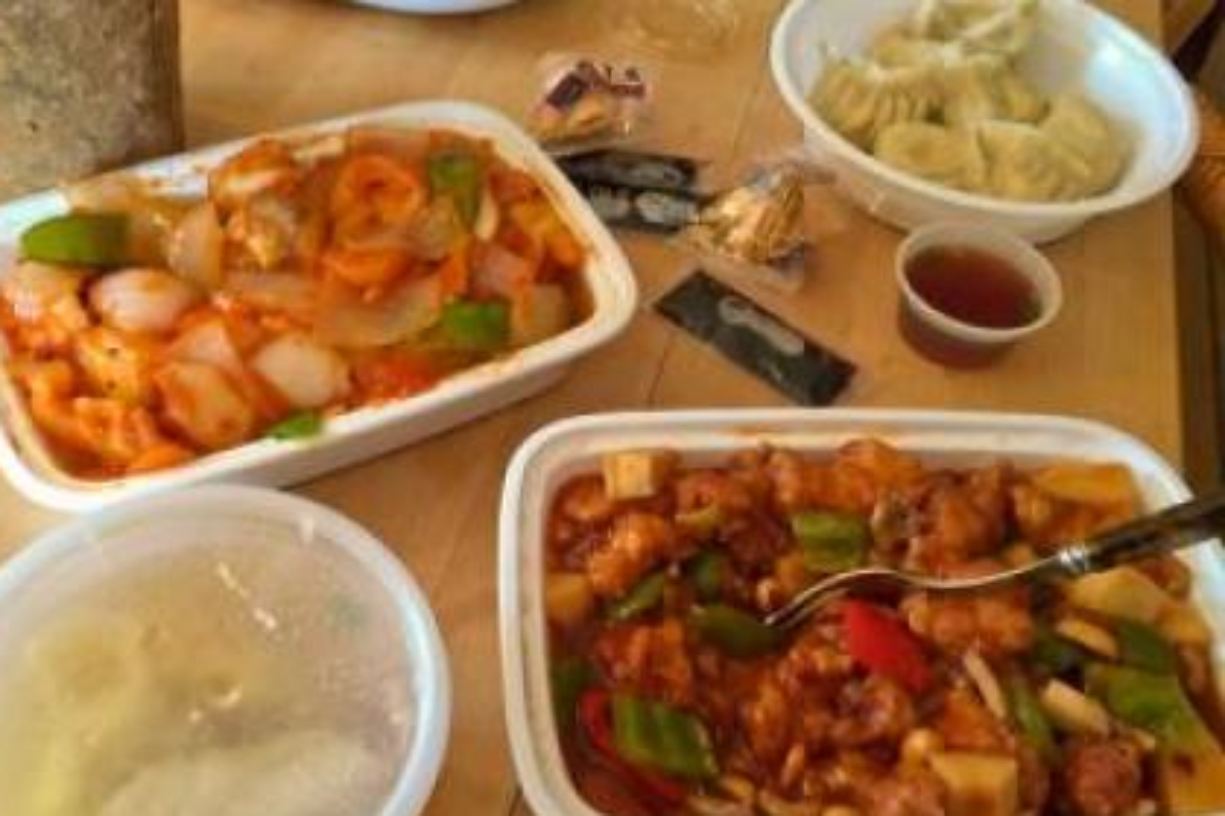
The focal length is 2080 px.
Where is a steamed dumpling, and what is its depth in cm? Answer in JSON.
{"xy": [872, 97], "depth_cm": 81.7}
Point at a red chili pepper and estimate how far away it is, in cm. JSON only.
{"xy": [609, 753], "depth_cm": 62.8}
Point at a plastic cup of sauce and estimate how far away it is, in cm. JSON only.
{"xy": [972, 293], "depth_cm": 76.3}
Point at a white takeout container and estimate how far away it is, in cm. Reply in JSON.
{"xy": [340, 434], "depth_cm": 67.8}
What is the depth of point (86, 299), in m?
0.713
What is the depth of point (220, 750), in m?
0.583
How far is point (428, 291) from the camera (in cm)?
72.6
